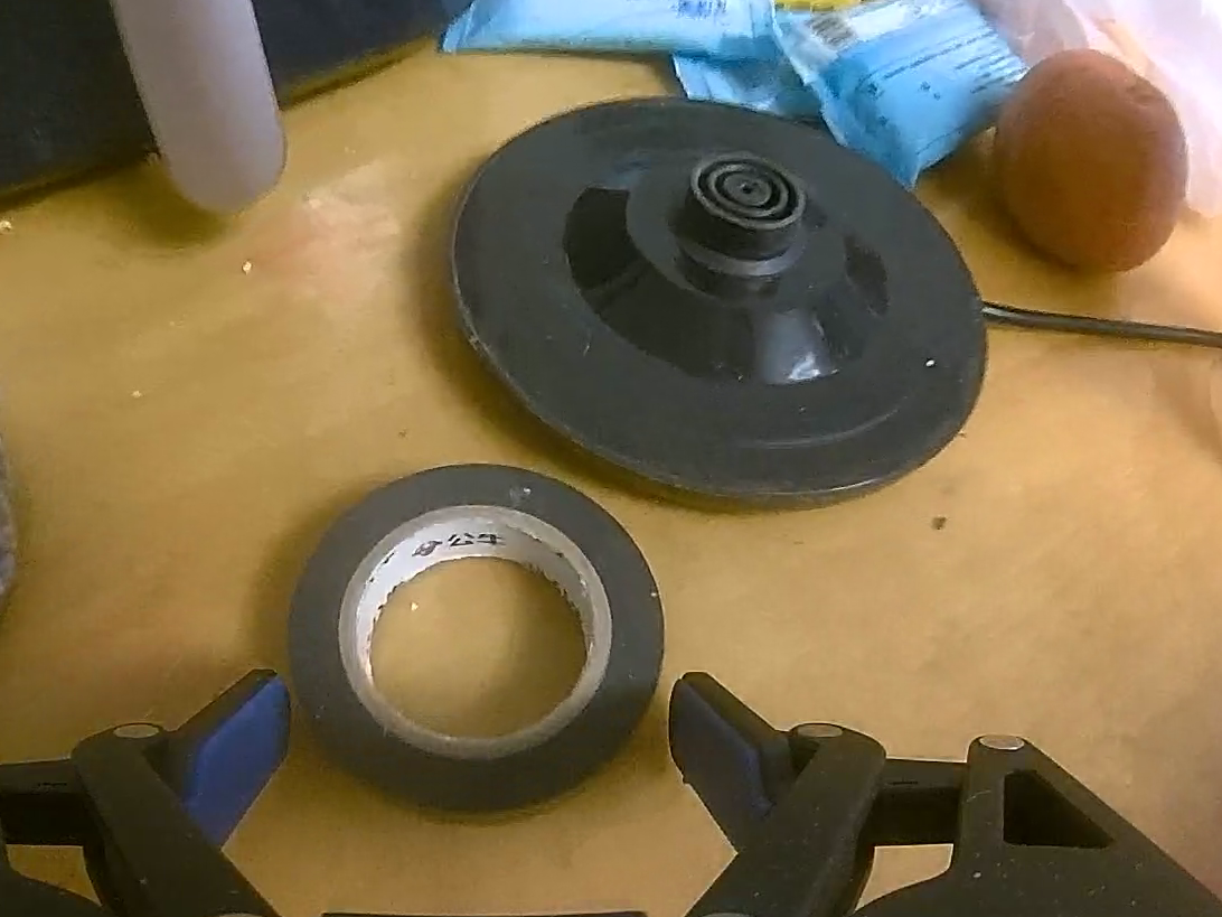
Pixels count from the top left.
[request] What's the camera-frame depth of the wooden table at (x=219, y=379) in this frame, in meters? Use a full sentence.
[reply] The camera sees the wooden table at (x=219, y=379) at a depth of 0.213 meters.
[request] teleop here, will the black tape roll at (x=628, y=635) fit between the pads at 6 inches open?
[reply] Yes.
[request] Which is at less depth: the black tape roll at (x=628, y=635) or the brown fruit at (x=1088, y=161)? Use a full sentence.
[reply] Between the black tape roll at (x=628, y=635) and the brown fruit at (x=1088, y=161), the lens is nearest to the black tape roll.
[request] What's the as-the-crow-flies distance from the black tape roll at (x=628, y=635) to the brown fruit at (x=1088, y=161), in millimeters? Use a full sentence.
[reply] The actual distance between the black tape roll at (x=628, y=635) and the brown fruit at (x=1088, y=161) is close to 196 millimeters.
